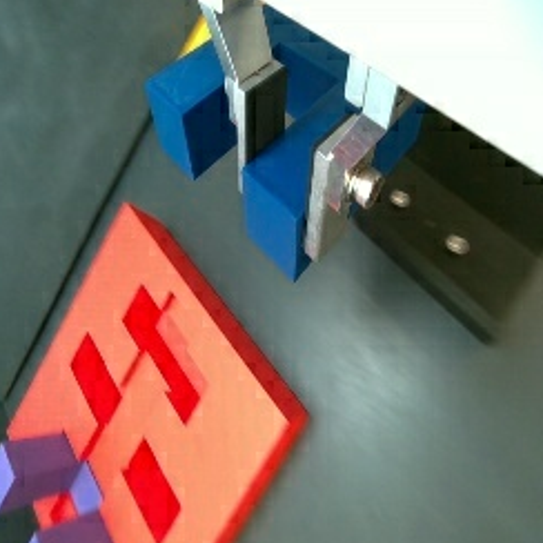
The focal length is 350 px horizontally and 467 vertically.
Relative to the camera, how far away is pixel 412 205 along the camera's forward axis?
28.0 centimetres

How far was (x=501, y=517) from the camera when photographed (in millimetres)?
230

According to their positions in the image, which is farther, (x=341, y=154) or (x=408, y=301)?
(x=408, y=301)

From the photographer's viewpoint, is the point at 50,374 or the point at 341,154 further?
the point at 50,374

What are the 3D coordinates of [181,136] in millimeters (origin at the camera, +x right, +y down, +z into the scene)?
(-47, -53, 183)

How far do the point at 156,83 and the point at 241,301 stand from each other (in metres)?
0.183

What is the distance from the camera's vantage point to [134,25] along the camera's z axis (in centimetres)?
39.6

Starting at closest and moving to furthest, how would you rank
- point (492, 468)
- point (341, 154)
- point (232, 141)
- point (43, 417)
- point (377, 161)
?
1. point (341, 154)
2. point (377, 161)
3. point (232, 141)
4. point (492, 468)
5. point (43, 417)

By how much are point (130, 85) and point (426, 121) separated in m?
0.329

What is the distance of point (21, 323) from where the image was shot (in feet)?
1.437

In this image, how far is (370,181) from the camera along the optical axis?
116 mm

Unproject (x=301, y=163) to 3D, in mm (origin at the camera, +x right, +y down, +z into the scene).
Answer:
(13, -36, 155)

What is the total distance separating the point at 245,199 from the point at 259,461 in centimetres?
15.4

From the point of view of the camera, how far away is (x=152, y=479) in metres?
0.316

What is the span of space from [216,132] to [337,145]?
0.318 feet

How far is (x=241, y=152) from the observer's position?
15.5cm

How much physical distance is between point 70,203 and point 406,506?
42.8 centimetres

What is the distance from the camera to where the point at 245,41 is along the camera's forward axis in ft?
0.438

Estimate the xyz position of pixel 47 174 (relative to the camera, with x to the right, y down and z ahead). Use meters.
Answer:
(-0.265, -0.086, 0.407)

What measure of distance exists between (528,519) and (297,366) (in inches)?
6.87

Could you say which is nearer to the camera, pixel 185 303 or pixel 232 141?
pixel 232 141

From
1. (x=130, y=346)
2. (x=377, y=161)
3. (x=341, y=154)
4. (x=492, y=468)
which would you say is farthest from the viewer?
(x=130, y=346)

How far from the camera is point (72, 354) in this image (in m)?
0.344
